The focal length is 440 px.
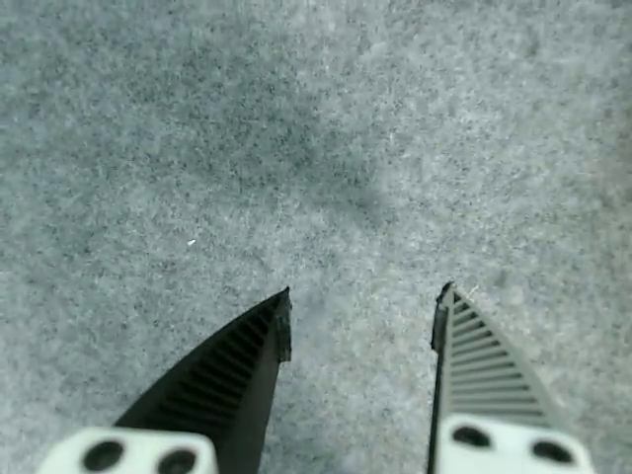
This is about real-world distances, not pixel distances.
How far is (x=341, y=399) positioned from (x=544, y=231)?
9.4cm

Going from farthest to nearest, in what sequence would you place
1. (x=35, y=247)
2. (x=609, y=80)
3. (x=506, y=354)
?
(x=35, y=247) → (x=609, y=80) → (x=506, y=354)

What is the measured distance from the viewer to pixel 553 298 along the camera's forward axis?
155 mm

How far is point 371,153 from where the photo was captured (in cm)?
15.1

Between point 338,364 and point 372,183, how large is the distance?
0.219 ft

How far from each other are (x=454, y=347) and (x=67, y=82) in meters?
0.15

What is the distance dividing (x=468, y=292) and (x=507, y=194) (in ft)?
0.12

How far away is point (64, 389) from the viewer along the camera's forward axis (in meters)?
0.17

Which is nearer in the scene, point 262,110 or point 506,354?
point 506,354

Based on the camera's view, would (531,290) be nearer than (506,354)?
No

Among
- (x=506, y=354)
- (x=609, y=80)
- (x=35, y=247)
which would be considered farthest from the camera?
(x=35, y=247)

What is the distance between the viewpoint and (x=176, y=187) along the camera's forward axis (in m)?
0.16

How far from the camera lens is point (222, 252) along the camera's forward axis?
160 millimetres

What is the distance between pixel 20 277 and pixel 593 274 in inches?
8.16

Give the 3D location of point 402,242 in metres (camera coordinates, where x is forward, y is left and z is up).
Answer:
(0.154, -0.030, -0.002)

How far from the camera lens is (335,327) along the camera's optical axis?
0.526ft

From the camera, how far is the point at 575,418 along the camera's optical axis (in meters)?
0.16

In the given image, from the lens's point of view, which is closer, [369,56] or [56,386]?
[369,56]

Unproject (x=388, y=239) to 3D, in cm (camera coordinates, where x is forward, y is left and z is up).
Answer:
(15.4, -2.5, -0.1)

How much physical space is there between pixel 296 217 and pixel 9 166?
0.11 metres

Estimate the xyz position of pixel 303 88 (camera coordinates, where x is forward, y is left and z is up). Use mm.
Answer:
(150, 4, 50)

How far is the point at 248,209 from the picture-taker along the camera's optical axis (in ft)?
0.52

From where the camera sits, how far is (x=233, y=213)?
0.517ft
